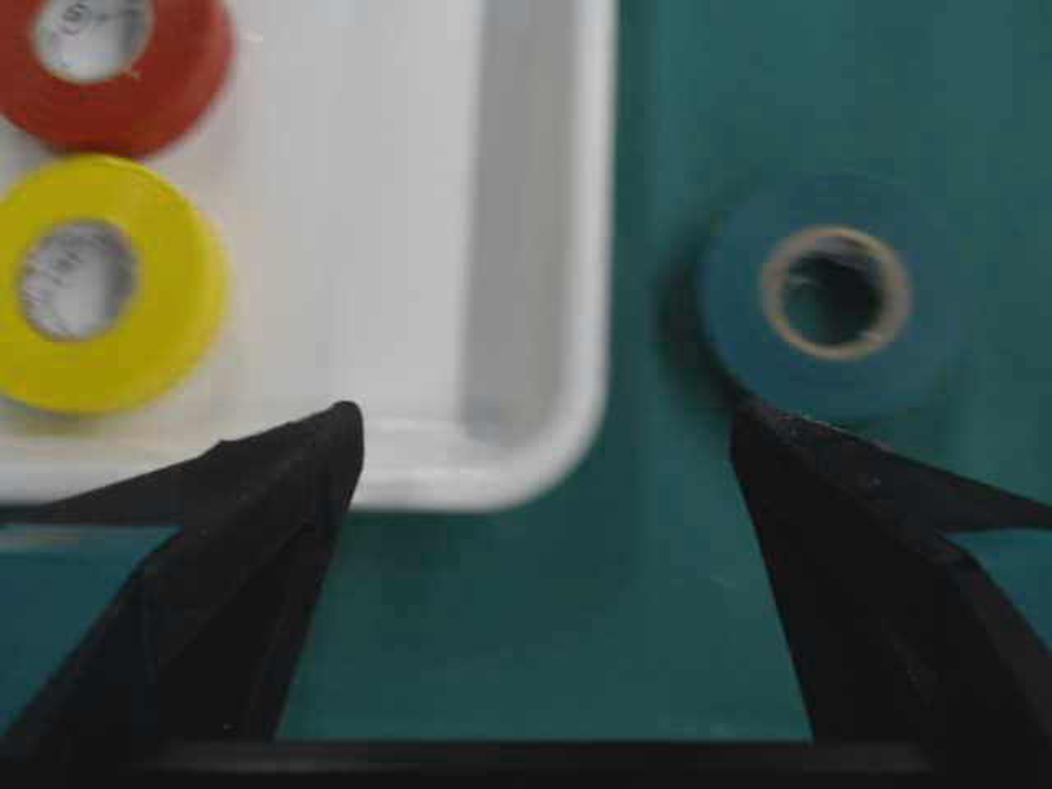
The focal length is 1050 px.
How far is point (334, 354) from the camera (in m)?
0.306
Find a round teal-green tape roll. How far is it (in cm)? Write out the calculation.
Position in the image: (860, 230)
Edges: (697, 297), (973, 297)
Size in pixels = 973 - 697 = 276 px
Physical size: about 7.3 cm
Depth = focal length * physical size / size in pixels = 1050 * 7.3 / 276 = 27.8 cm
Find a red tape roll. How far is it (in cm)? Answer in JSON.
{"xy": [129, 114], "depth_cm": 30.2}
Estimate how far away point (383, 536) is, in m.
0.293
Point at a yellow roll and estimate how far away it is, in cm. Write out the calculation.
Position in the image: (86, 214)
Edges: (113, 158), (113, 411)
Size in pixels = 411 - 158 = 253 px
Physical size: about 7.3 cm
Depth = focal length * physical size / size in pixels = 1050 * 7.3 / 253 = 30.3 cm
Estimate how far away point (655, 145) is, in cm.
30.9
